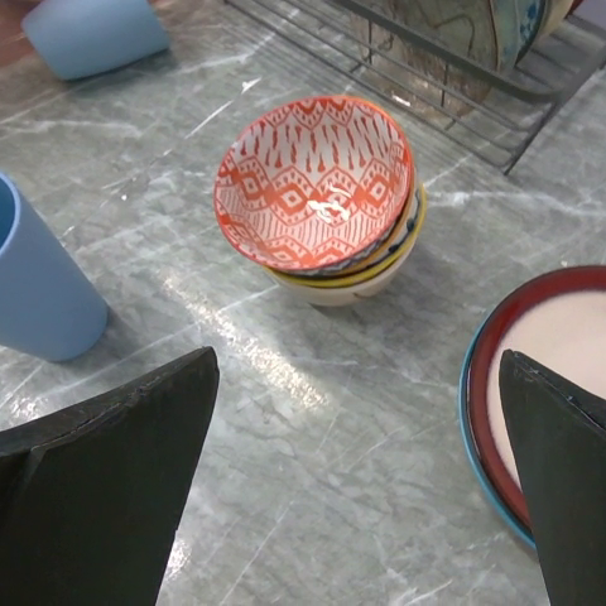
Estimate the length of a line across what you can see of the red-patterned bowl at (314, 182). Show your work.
True size ≈ 11.6 cm
Edges: (215, 191), (410, 176)
Size in pixels = √((410 − 215)² + (191 − 176)²) = 196 px
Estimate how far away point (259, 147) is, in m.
0.315
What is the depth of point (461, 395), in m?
0.328
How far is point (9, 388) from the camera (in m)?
0.348
